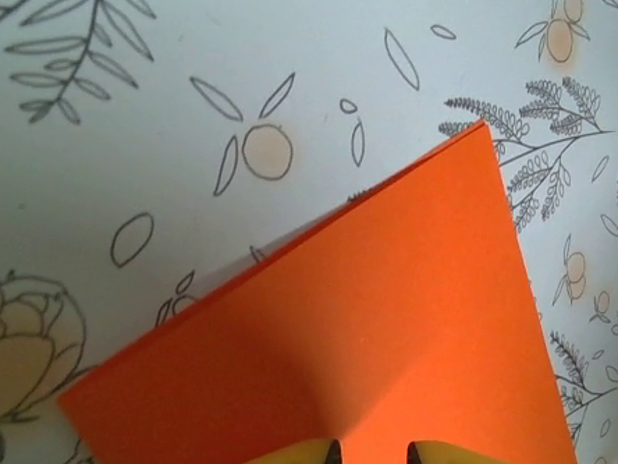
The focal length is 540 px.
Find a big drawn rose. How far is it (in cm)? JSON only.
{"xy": [9, 347], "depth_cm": 6.9}
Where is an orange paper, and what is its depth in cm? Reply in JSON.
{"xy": [383, 333], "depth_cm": 10.7}
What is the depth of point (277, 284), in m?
0.091
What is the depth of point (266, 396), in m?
0.091
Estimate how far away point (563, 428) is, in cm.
15.5
